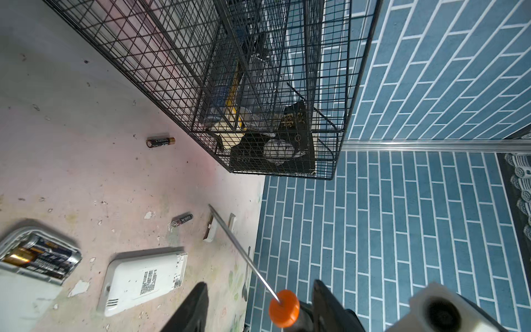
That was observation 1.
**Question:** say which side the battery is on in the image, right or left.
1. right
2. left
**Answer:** 2

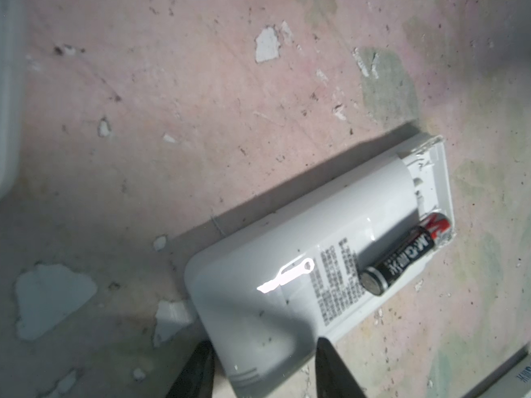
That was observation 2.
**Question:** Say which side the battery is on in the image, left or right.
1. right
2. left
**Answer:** 1

